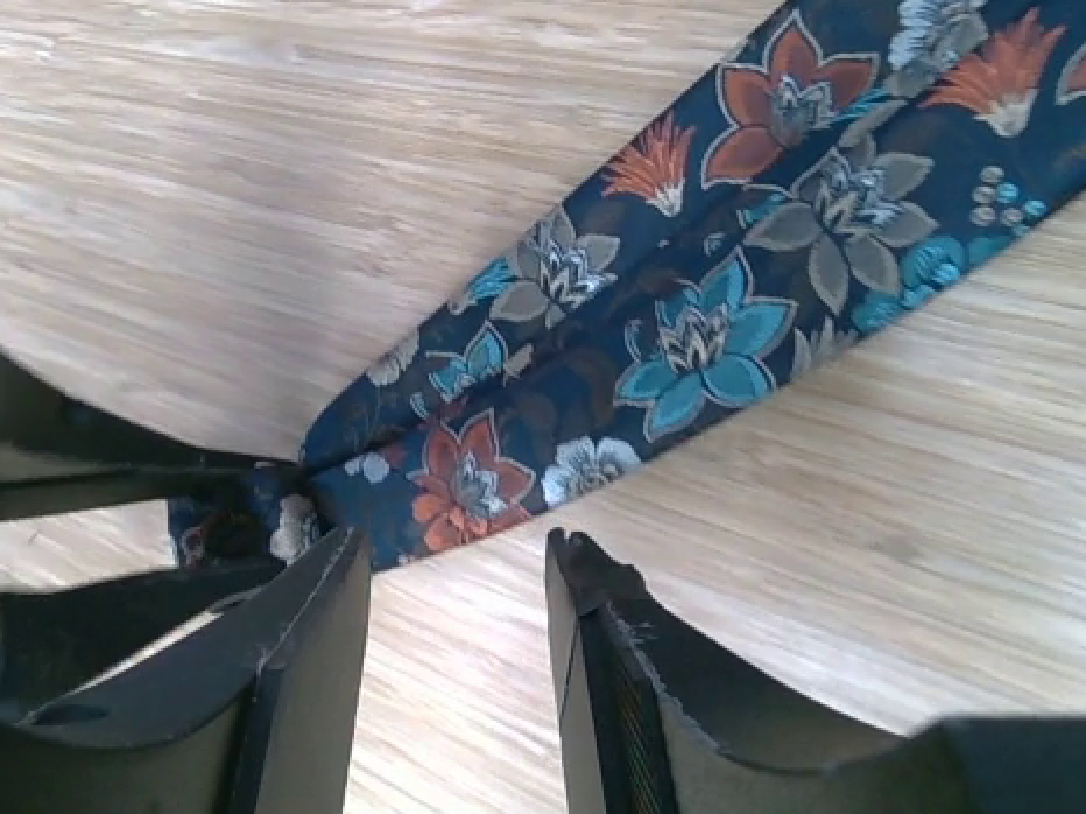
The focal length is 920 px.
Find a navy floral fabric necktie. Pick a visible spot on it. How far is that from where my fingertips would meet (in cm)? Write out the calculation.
Where the fingertips would meet: pixel (452, 552), depth ~ 14.9 cm
Navy floral fabric necktie: pixel (1007, 36), depth ~ 14.8 cm
Ahead = object depth - fingertip depth = 14.8 - 14.9 = -0.1 cm
Right of the fingertips ~ 9.1 cm
Down from the fingertips ~ -8.4 cm
Total distance = sqrt(ahead**2 + right**2 + down**2) = sqrt((-0.1)**2 + 9.1**2 + (-8.4)**2) = 12.4 cm
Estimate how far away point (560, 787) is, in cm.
22.9
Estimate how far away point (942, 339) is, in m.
0.174
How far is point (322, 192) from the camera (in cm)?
24.5
